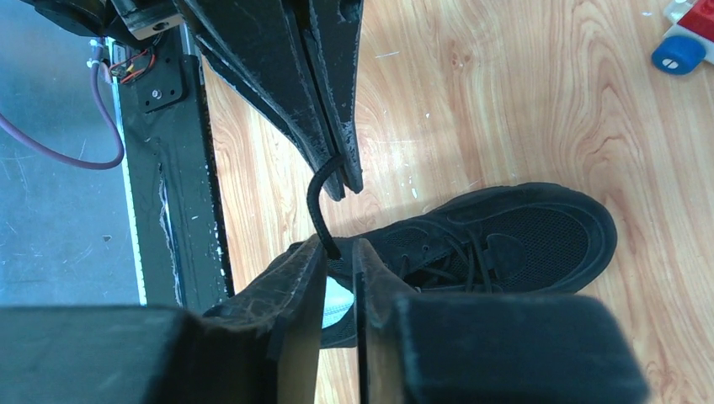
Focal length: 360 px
For this image, is the surface at [395, 109] less than 47 centimetres away from the camera?
A: Yes
B: No
A
Give the depth of the surface at [513, 92] relative to the camera.
A: 30.0 centimetres
B: 20.1 centimetres
A
How far from the camera would you say the surface at [395, 140] is?
A: 58.0 centimetres
B: 33.4 centimetres
C: 19.2 centimetres
B
How far off is the surface at [104, 149] from whoever took this picture?
A: 96.0 centimetres
B: 66.8 centimetres
C: 138.1 centimetres
D: 46.4 centimetres
D
